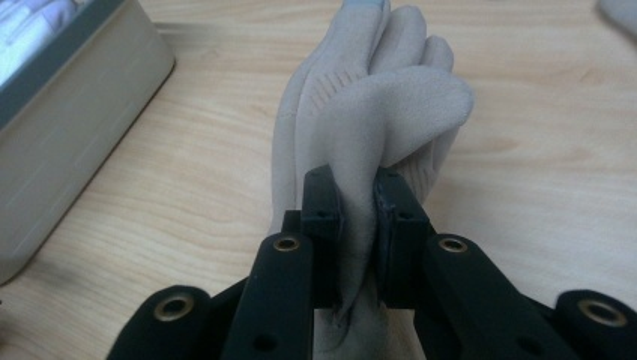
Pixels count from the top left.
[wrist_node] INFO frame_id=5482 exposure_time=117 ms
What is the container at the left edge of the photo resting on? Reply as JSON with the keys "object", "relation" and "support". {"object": "container", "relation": "on", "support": "wood-grain surface"}
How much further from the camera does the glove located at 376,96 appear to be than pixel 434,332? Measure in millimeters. 33 millimetres
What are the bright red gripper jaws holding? The jaws are black, not red, and they are holding a light grey glove.
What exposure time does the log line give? 117 ms
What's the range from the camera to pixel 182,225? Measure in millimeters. 224 millimetres
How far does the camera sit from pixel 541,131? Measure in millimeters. 195 millimetres
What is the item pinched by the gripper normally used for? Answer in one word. Protection
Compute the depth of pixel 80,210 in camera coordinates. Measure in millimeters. 255 millimetres
